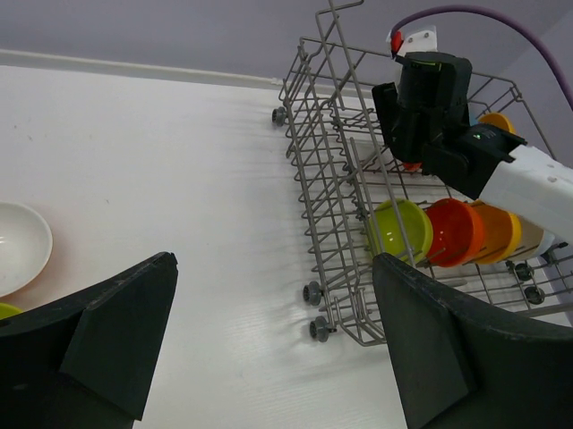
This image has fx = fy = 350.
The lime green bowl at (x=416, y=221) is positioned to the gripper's right.
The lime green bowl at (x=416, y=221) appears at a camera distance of 20.5 in.
